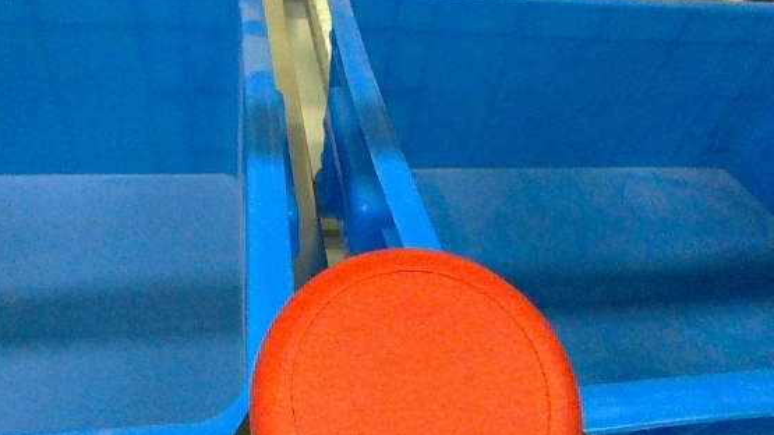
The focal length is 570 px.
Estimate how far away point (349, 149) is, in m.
0.264
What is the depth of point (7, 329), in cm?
35.3
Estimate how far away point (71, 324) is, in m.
0.360
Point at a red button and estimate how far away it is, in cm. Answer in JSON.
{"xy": [416, 405], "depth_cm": 6.1}
